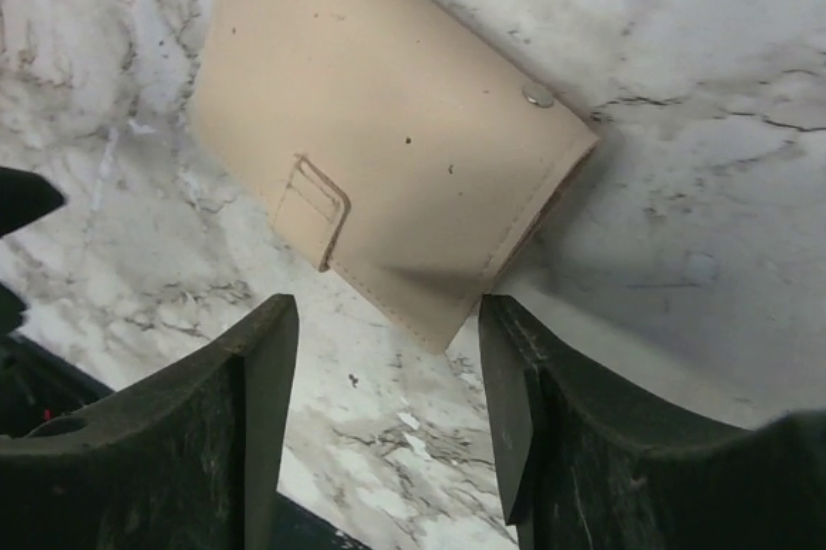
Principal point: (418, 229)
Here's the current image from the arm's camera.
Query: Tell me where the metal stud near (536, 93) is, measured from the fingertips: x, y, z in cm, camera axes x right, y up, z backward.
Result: (3.1, 4.6, 2.1)
